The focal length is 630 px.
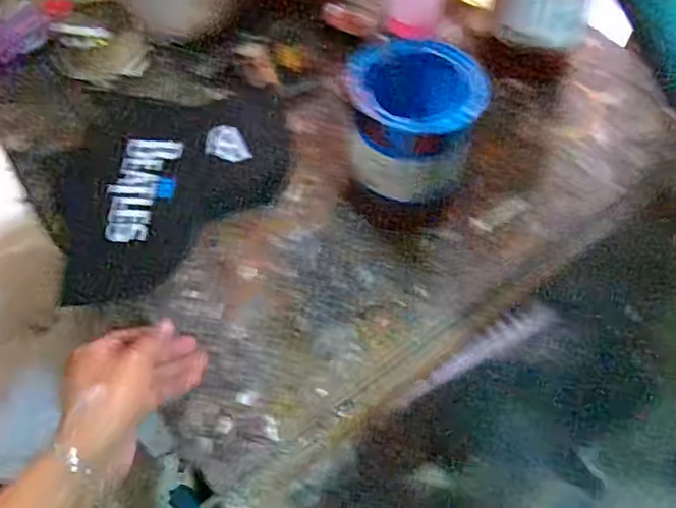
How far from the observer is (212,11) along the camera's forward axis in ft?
2.415

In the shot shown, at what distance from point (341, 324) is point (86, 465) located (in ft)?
0.756

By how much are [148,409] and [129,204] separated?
7.54 inches

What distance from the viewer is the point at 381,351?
538 millimetres

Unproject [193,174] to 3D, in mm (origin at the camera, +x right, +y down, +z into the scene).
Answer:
(-138, -76, 609)

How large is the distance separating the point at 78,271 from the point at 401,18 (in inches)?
17.28

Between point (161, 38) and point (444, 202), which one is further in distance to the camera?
point (161, 38)

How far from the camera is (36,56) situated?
708 mm

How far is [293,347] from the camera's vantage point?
542 millimetres

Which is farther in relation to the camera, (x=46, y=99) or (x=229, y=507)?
(x=46, y=99)

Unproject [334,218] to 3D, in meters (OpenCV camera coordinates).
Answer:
(-0.003, -0.034, 0.609)

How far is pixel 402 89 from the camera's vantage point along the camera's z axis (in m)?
0.525

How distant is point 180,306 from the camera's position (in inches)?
21.83

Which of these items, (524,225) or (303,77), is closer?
(524,225)

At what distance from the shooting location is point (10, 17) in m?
0.739

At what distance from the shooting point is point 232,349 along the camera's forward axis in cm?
54.0

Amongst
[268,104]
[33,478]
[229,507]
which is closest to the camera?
[33,478]

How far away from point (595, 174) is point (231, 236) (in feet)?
1.203

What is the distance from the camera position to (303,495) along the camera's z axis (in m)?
0.488

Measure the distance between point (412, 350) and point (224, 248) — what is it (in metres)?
0.195

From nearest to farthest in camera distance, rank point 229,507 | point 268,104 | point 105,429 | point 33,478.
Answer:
1. point 33,478
2. point 105,429
3. point 229,507
4. point 268,104

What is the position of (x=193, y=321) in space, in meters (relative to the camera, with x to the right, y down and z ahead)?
(-0.124, 0.058, 0.548)

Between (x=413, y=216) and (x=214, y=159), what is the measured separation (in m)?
0.201
